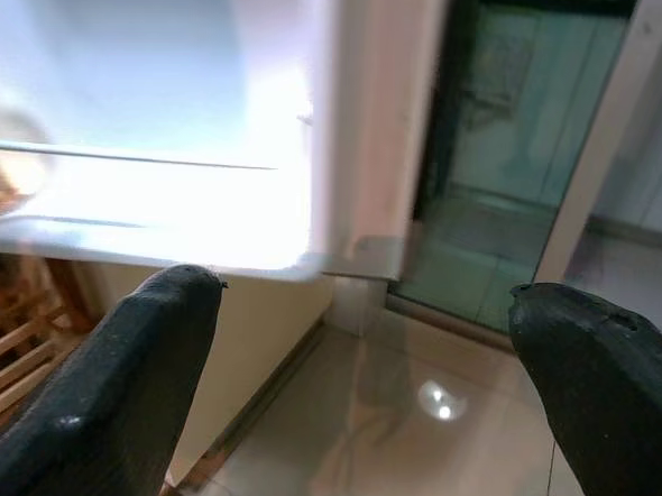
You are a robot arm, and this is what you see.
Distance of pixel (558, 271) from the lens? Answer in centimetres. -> 88.9 centimetres
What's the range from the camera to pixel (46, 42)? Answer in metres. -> 0.257 metres
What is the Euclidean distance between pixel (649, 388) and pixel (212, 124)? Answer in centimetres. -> 25.1 centimetres
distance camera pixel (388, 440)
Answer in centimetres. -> 88.5 centimetres
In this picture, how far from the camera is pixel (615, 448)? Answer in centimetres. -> 7.1 centimetres
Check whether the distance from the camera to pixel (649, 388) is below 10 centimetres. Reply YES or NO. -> YES
